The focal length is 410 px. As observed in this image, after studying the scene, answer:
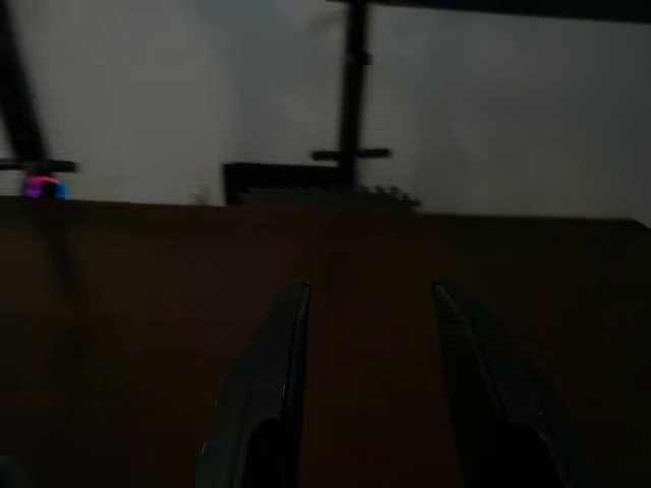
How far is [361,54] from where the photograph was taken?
1105 millimetres

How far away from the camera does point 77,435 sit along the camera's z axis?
0.266m

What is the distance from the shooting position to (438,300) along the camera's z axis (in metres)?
0.100

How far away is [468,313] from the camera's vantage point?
0.088 metres

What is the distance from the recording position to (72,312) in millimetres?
381

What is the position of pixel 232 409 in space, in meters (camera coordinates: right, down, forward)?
(-0.015, 0.028, 0.068)

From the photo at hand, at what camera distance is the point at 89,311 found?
384mm

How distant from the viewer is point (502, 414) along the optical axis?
66 mm

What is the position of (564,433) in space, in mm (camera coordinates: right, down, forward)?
(37, 30, 64)

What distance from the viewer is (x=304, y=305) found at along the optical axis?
94 millimetres

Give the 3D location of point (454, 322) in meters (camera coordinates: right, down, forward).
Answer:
(0.028, 0.018, 0.090)

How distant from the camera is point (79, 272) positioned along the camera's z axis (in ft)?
1.455
